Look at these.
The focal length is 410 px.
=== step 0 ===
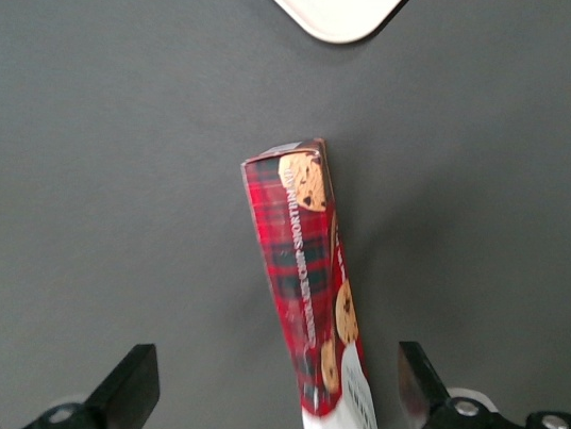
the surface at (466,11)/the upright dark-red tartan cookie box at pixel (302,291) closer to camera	upright dark-red tartan cookie box at pixel (302,291)
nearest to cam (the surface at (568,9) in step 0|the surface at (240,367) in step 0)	surface at (568,9) in step 0
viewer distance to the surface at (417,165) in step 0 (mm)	292
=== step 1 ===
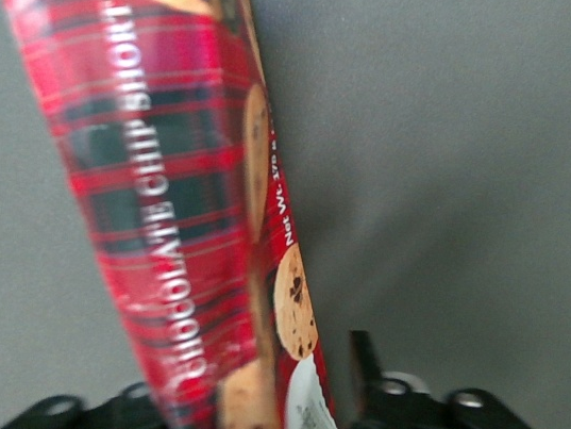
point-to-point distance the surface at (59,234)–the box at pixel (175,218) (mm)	122
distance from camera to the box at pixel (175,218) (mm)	86
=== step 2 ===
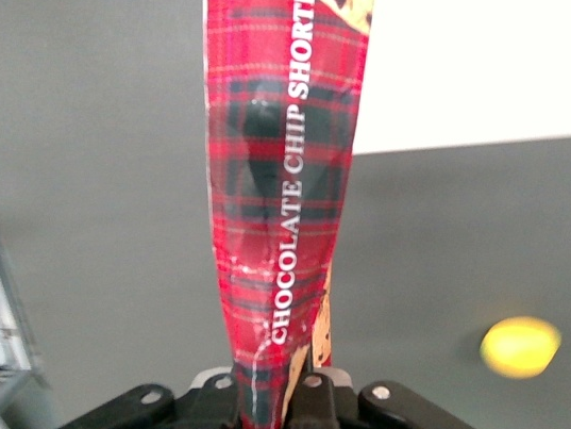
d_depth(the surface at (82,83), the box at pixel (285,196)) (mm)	370
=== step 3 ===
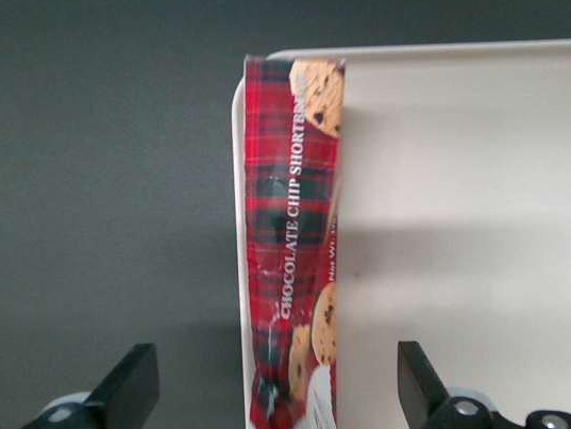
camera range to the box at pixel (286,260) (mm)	169
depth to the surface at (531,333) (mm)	242
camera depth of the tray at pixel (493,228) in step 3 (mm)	241
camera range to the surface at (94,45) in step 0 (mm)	287
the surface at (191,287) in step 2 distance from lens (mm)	517
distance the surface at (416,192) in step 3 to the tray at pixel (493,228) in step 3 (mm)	51
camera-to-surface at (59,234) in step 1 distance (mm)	182
